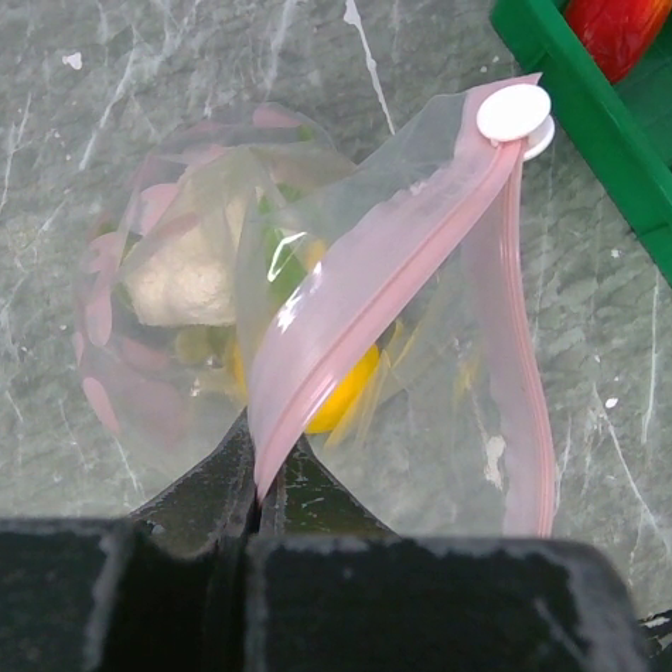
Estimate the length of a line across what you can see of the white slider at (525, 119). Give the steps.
Actual span: about 1.7 cm
Edge pixels: (487, 99), (553, 135)
Apparent span = sqrt((553 - 487)^2 + (135 - 99)^2) = 75 px
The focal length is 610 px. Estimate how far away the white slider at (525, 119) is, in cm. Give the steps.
Distance from the camera = focal length * actual span / apparent span = 610 * 1.7 / 75 = 13.8 cm
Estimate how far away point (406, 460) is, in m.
0.374
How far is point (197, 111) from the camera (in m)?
0.379
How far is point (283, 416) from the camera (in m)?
0.110
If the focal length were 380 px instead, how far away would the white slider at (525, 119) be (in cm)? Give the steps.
Distance from the camera = focal length * actual span / apparent span = 380 * 1.7 / 75 = 8.6 cm
